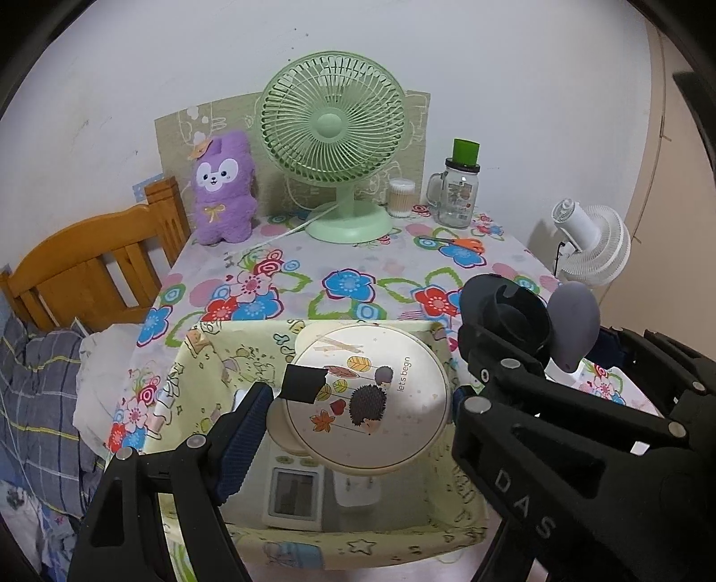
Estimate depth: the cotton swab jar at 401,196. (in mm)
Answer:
535 millimetres.
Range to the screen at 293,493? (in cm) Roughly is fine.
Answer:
17 centimetres.
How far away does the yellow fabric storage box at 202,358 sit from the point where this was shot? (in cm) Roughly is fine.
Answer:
19 centimetres.
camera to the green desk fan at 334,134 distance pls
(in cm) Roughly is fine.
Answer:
31 centimetres.
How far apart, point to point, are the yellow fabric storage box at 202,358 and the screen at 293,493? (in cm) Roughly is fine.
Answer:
12 centimetres.
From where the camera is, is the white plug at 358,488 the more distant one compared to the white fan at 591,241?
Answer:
No.
